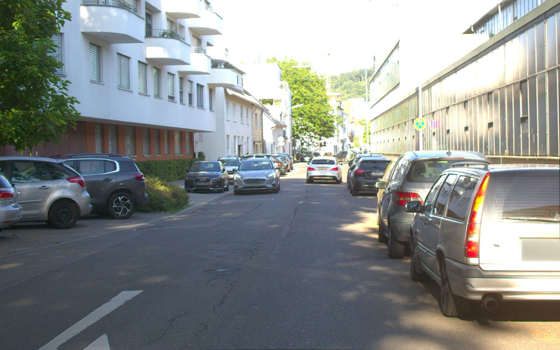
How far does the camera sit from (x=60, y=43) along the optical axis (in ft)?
95.4

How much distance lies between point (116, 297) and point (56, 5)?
21711 millimetres

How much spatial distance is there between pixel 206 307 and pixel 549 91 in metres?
15.2

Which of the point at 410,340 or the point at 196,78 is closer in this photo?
the point at 410,340

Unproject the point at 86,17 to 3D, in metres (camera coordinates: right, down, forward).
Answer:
(-7.17, -5.73, 37.45)

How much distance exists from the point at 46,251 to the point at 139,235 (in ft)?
9.75

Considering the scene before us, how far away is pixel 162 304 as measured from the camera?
10101mm

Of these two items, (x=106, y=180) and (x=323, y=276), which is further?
(x=106, y=180)

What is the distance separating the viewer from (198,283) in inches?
457

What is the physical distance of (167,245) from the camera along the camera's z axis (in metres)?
17.2

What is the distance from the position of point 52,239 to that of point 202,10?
36.8 meters

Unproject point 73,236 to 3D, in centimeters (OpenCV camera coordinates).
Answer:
(-406, 129, 1984)

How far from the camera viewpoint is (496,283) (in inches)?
322

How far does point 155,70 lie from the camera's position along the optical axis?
4946cm

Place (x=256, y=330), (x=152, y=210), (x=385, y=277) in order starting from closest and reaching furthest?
(x=256, y=330)
(x=385, y=277)
(x=152, y=210)

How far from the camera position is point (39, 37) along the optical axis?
31.4 m

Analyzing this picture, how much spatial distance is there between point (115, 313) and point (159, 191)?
19.5m

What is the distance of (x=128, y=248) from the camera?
16780 mm

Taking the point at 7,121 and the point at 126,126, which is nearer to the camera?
the point at 7,121

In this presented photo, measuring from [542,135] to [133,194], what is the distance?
10.4 m

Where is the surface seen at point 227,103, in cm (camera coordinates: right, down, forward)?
(-386, -512, 7556)

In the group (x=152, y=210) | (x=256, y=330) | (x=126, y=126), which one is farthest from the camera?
(x=126, y=126)

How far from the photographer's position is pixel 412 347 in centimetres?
783
